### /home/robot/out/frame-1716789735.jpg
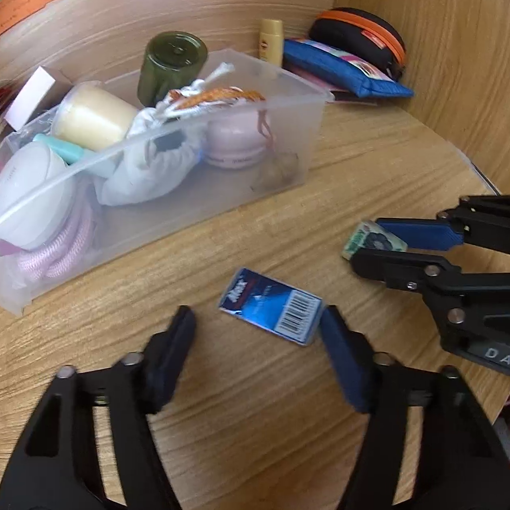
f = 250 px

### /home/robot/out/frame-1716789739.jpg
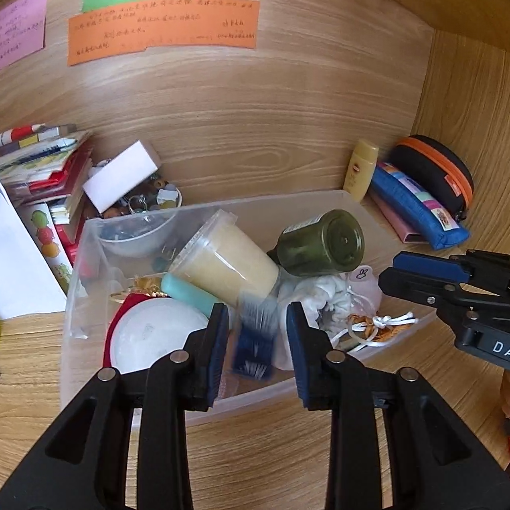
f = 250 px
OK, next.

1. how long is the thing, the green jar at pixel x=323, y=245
63mm
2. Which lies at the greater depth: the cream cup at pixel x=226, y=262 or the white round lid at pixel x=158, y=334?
the cream cup
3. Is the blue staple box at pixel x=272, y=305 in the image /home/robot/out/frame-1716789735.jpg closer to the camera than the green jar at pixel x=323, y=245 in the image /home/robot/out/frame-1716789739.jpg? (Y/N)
Y
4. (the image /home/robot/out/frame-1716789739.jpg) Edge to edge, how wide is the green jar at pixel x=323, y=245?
37mm
